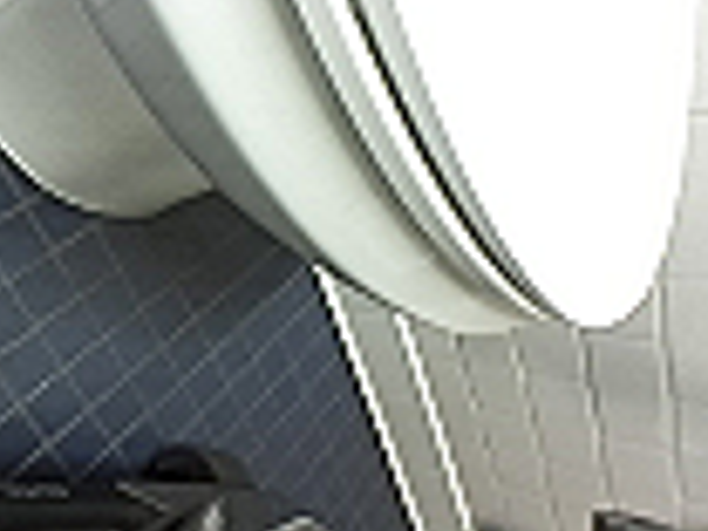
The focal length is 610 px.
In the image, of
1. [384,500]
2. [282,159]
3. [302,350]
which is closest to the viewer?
[282,159]

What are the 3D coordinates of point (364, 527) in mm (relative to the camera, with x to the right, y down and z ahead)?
(16, 425, 976)

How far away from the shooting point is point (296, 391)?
83.2cm

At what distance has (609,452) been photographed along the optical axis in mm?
768

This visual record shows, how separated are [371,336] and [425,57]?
70.4 centimetres

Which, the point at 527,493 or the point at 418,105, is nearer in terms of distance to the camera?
the point at 418,105

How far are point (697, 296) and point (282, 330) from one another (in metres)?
0.465

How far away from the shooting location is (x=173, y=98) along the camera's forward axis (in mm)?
253

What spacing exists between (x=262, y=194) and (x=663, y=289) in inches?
19.25

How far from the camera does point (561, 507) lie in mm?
872

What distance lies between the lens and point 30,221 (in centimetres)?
54.8

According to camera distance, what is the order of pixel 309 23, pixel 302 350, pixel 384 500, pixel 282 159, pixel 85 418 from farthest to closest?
pixel 384 500 > pixel 302 350 > pixel 85 418 > pixel 282 159 > pixel 309 23

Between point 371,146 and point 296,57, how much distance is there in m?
0.041

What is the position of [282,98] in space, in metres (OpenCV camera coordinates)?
(-0.027, -0.062, 0.228)

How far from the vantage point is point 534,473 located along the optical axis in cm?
86.3

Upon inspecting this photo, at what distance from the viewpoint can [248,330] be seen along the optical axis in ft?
2.500

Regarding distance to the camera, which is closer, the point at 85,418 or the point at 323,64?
the point at 323,64

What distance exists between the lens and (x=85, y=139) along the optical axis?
46.8 centimetres

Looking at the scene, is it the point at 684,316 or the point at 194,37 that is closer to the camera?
the point at 194,37

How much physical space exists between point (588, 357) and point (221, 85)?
59.8cm

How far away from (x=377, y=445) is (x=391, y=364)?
179mm

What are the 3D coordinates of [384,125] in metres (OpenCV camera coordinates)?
(0.010, -0.048, 0.215)

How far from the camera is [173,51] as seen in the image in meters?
0.225
